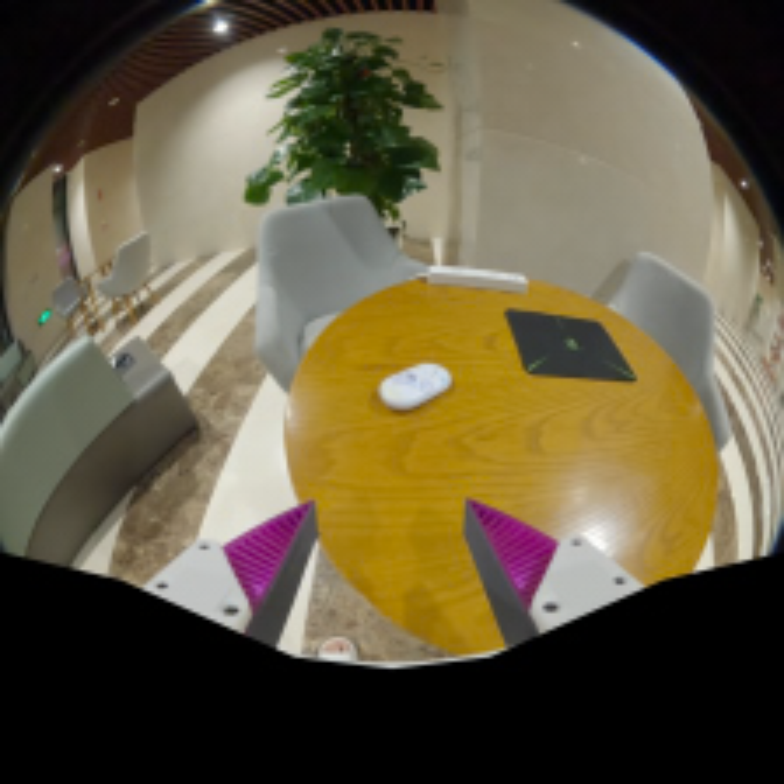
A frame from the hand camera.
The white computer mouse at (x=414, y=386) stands two centimetres high.
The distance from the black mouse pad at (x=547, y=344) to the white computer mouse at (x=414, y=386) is twenty-eight centimetres.
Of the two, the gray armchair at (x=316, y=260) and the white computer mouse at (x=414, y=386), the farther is the gray armchair.
